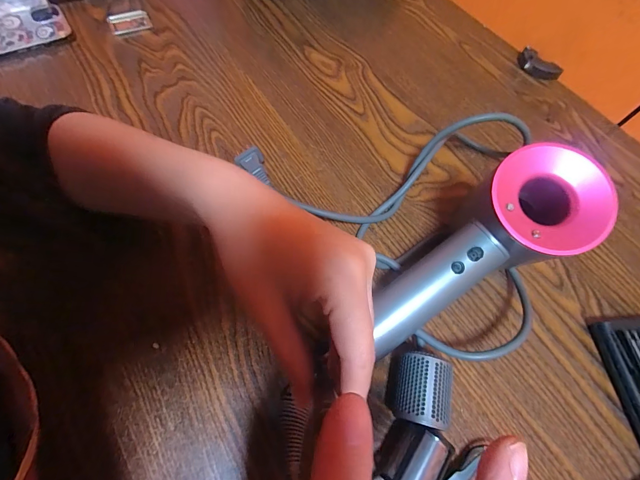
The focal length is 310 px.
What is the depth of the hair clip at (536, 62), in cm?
42.2
